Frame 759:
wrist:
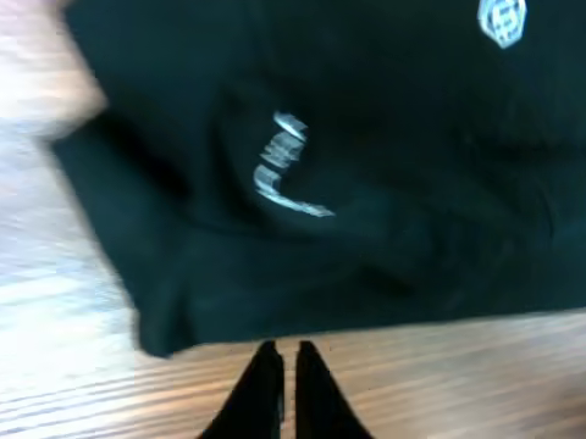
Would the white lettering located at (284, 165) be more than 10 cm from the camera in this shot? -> yes
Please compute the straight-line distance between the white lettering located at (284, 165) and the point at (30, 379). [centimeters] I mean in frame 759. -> 14.7
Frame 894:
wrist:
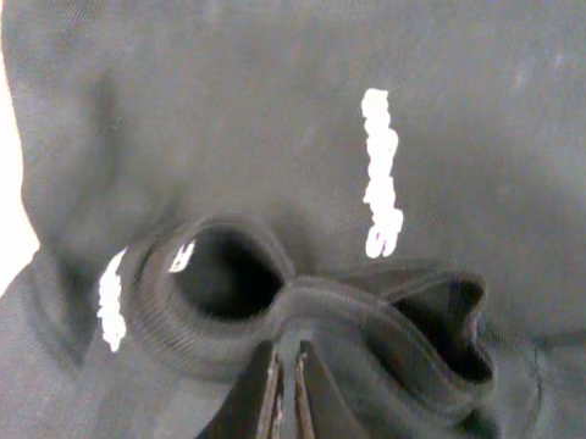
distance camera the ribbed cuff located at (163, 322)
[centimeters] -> 13.5
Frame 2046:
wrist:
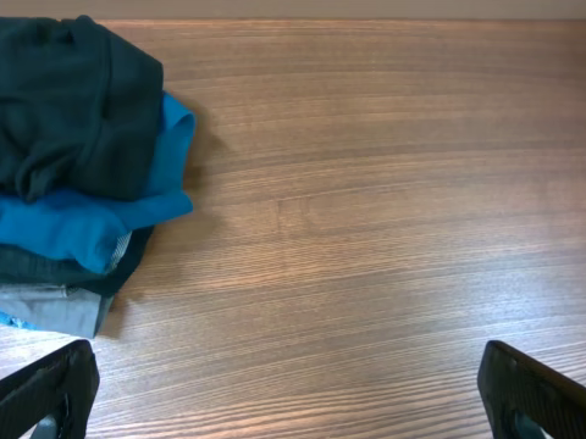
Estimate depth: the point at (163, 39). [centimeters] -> 52.8
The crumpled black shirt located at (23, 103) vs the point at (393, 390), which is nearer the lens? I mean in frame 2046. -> crumpled black shirt located at (23, 103)
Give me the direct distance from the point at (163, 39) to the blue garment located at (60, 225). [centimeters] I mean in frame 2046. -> 33.1
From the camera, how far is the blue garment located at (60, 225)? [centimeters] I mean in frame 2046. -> 30.7
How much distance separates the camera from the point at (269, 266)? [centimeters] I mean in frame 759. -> 17.7
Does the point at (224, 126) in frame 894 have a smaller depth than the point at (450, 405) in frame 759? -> yes
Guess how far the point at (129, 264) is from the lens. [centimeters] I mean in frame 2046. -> 38.1
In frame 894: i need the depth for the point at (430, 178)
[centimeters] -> 16.2
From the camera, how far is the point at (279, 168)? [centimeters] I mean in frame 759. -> 16.2
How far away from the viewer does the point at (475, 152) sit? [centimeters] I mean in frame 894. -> 16.5
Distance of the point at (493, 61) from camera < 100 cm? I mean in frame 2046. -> yes
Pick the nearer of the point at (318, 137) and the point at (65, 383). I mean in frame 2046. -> point at (65, 383)
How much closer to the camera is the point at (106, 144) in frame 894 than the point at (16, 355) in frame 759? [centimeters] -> 2.7
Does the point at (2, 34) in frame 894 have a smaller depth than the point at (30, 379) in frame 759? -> yes
